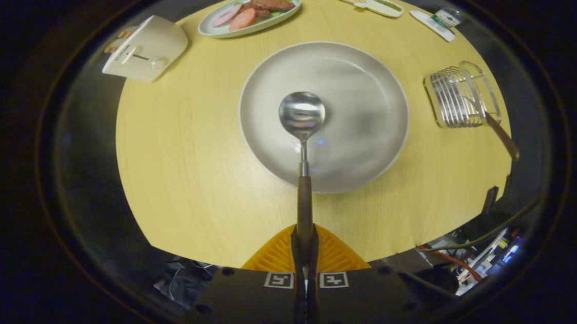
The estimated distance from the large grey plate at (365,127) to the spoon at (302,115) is 82 millimetres.
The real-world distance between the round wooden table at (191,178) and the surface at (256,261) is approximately 209 millimetres.
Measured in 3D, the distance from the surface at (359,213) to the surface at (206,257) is 304 millimetres.
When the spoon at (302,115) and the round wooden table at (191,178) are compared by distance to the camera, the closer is the spoon.
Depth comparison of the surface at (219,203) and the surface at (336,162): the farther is the surface at (219,203).
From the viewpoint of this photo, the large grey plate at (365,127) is 189 millimetres away.
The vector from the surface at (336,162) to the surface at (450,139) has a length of 206 millimetres.
